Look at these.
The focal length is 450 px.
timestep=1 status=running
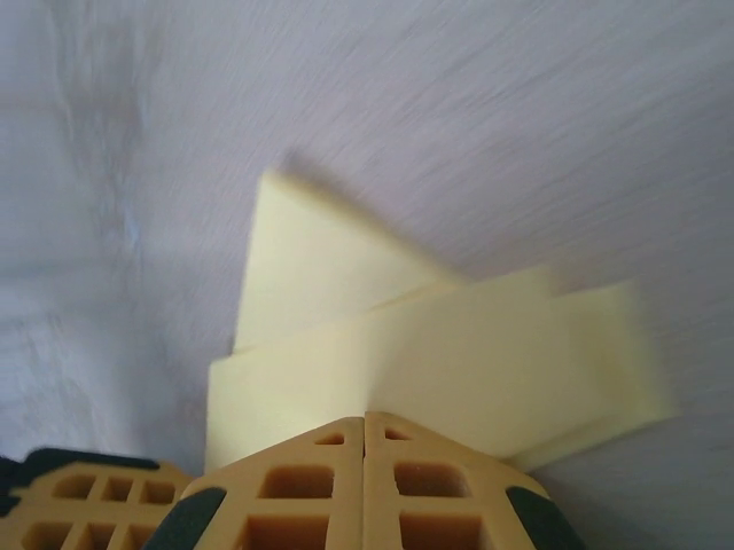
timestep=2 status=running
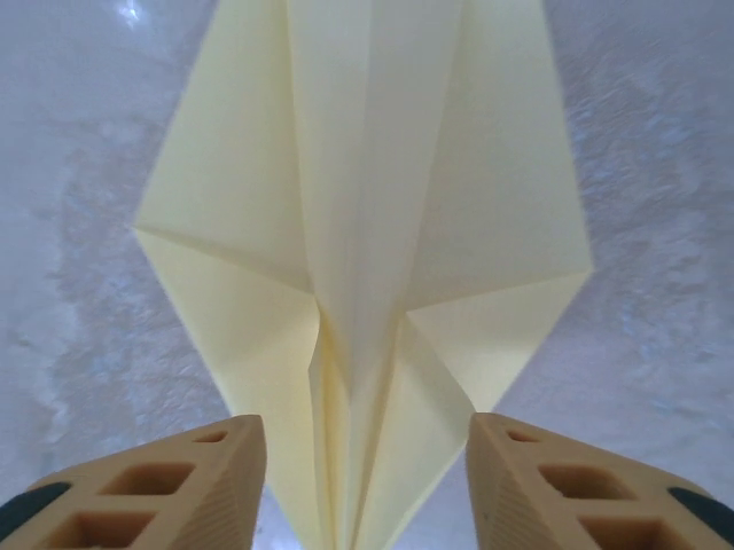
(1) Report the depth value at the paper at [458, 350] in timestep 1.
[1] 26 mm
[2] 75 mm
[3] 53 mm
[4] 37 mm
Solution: [2] 75 mm
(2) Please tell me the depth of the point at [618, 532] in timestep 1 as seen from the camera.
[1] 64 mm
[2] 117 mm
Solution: [1] 64 mm
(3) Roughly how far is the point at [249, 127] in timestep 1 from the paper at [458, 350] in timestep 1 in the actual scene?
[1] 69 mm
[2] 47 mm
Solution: [1] 69 mm
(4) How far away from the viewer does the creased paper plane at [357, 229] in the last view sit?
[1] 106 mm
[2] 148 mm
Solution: [2] 148 mm
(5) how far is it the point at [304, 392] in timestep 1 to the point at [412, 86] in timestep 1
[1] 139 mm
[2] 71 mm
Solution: [2] 71 mm
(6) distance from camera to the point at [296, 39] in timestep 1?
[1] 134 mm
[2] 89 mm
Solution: [2] 89 mm
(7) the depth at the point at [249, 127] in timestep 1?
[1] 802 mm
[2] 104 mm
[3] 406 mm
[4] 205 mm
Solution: [2] 104 mm
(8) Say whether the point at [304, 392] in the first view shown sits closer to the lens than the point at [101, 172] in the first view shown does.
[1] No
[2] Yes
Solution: [2] Yes
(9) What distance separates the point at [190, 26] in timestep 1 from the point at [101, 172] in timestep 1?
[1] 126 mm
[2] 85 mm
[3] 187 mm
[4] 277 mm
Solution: [2] 85 mm
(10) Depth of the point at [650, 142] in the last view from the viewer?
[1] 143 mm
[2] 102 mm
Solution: [1] 143 mm
